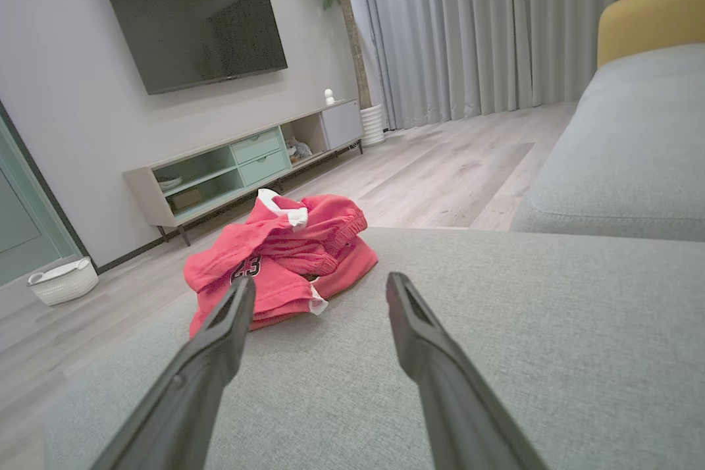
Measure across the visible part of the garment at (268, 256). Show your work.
Real size ≈ 18.8 cm
Edges: (185, 276), (356, 236)
Size in the image = √((356 − 185)² + (276 − 236)²) = 176 px
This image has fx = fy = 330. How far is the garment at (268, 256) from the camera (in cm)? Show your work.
Distance = focal length × real size / size in the image = 330 × 18.8 / 176 = 35.2 cm
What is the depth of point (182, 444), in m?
0.06
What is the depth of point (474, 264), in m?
0.33
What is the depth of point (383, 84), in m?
3.70
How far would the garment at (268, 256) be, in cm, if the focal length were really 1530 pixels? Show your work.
Distance = focal length × real size / size in the image = 1530 × 18.8 / 176 = 163.4 cm
